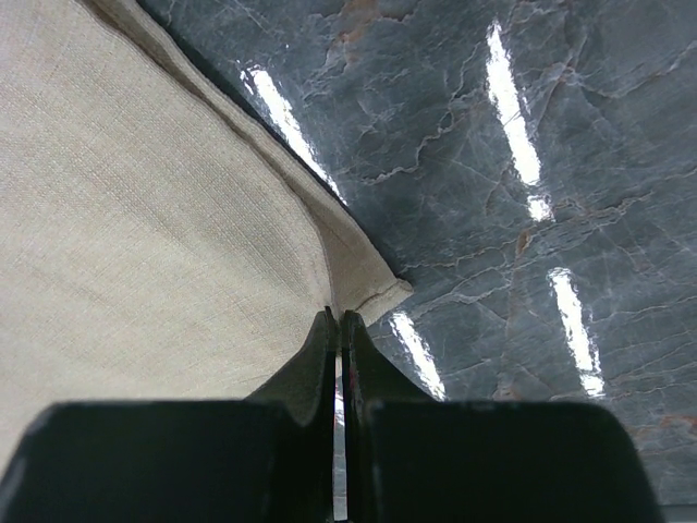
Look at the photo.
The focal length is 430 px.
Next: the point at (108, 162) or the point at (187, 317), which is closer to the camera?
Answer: point at (108, 162)
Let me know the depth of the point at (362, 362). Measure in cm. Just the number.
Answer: 9.9
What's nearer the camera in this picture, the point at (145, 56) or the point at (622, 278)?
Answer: point at (145, 56)
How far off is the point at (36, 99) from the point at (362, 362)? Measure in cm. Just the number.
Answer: 13.7
